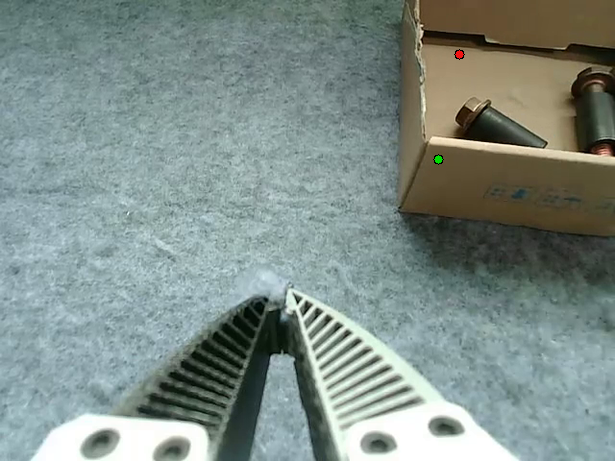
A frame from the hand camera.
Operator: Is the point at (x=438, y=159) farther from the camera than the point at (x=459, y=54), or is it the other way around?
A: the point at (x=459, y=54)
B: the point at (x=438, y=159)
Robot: A
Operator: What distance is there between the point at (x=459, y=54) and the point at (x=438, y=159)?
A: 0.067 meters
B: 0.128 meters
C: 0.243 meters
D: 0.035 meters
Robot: B
